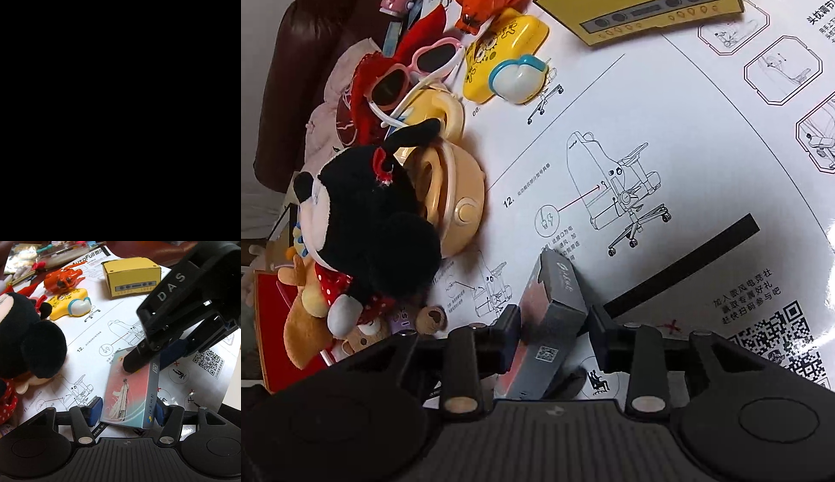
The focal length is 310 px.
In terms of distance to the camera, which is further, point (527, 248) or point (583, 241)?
point (527, 248)

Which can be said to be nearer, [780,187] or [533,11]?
[780,187]

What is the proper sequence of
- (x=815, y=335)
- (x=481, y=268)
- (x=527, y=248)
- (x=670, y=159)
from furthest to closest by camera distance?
1. (x=481, y=268)
2. (x=527, y=248)
3. (x=670, y=159)
4. (x=815, y=335)

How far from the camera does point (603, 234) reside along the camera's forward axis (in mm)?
178

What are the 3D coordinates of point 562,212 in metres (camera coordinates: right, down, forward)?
(0.015, -0.018, 0.201)

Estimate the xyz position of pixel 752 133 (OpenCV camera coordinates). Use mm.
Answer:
(101, -51, 120)

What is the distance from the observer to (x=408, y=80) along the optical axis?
0.30 m

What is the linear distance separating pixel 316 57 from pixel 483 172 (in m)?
1.04

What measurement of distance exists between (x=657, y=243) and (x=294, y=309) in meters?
0.32

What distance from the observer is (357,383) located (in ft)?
0.19

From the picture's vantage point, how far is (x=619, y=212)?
172mm

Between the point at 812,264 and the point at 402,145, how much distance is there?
0.857 feet

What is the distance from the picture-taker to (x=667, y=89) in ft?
0.50

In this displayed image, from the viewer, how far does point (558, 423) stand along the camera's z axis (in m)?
0.05

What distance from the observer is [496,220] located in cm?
24.6

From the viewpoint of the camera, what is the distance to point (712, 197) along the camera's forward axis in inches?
5.32

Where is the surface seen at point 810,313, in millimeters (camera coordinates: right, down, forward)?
(117, 33, 98)

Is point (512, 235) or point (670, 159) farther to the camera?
point (512, 235)

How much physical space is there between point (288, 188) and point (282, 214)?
10.7 centimetres

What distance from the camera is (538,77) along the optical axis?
0.21 meters

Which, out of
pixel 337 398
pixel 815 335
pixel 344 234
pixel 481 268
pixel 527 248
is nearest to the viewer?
pixel 337 398

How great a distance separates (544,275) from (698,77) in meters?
0.13

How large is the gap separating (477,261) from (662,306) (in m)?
0.16
